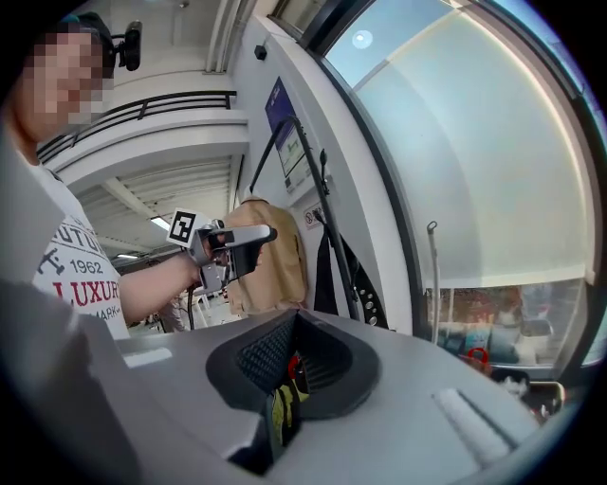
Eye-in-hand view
<question>Let me check the distance from the spot at pixel (426, 192) to the spot at pixel (322, 207). Use mm.</question>
<answer>Approximately 600 mm.</answer>
<question>In this picture, how far from the camera is the spot at pixel (250, 166) in mm?</question>
<answer>Approximately 1601 mm.</answer>
<question>depth of the spot at pixel (322, 207)
Use mm.</question>
<answer>Approximately 369 mm.</answer>
<question>Which one is farther, camera-wise: the spot at pixel (285, 160) or the spot at pixel (373, 255)?</question>
<answer>The spot at pixel (285, 160).</answer>
<question>Checking: how far is the spot at pixel (426, 192) from my camera right now in mm?</question>
<answer>Approximately 549 mm.</answer>
<question>distance from camera to the spot at pixel (298, 230) in mm?</question>
<answer>Approximately 993 mm.</answer>
<question>Please tell me the depth of the spot at pixel (274, 275) as seen from the camera. Use mm.</question>
<answer>Approximately 927 mm.</answer>
<question>Any idea how far the spot at pixel (250, 166) is from the spot at pixel (373, 255) in mm?</question>
<answer>Approximately 1723 mm.</answer>
